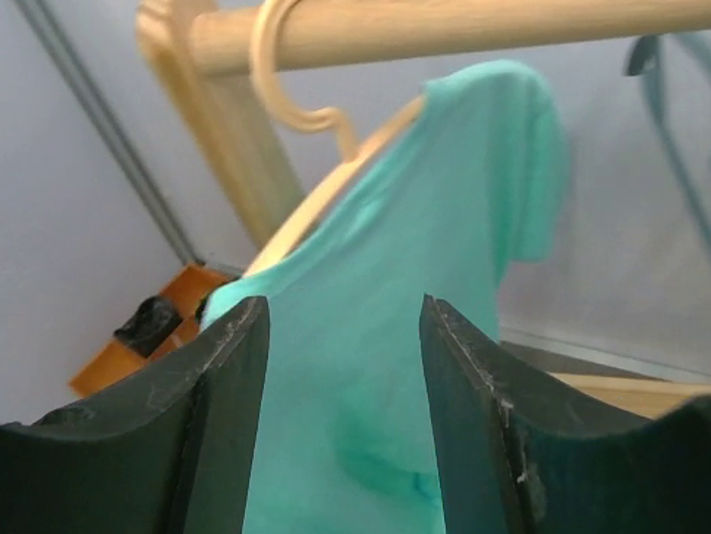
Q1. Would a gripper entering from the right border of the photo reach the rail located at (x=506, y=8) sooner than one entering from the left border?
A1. yes

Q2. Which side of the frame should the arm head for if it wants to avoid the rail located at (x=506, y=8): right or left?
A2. left

